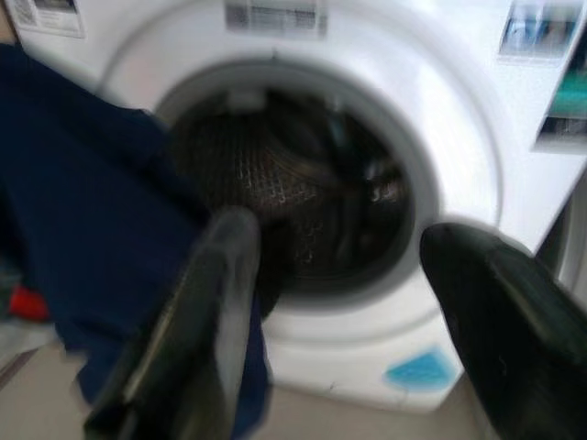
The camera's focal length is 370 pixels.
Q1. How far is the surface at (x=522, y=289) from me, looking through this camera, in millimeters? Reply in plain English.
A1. From the viewpoint of this photo, the surface at (x=522, y=289) is 61 millimeters away.

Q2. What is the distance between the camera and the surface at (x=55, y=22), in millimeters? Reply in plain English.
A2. The range from the camera to the surface at (x=55, y=22) is 334 millimeters.

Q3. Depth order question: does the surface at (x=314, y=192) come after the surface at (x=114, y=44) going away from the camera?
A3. yes

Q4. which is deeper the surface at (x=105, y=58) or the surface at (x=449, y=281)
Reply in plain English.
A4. Checking the surface at (x=105, y=58) against the surface at (x=449, y=281), the farther from the camera turns out to be the surface at (x=105, y=58).

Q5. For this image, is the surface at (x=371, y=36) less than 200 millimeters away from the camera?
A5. no

